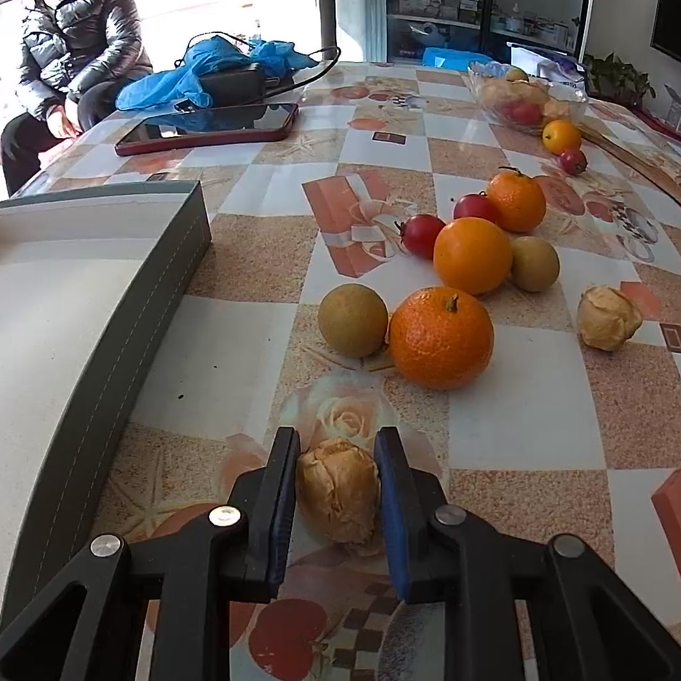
Prompt: If the mandarin near (441, 337) were spun around to face directly away from the wrinkled tan fruit near (338, 498), which side of the picture would it be facing, right or left?
(a) right
(b) left
Response: a

Prompt: If someone who confuses left with right were asked to point at the object on the right here, which would they point at, the mandarin near (441, 337) or the wrinkled tan fruit near (338, 498)?
(a) the mandarin
(b) the wrinkled tan fruit
Response: b

Prompt: Is a small rightward camera yaw a good way to centre the gray box near (150, 314)?
(a) yes
(b) no
Response: b

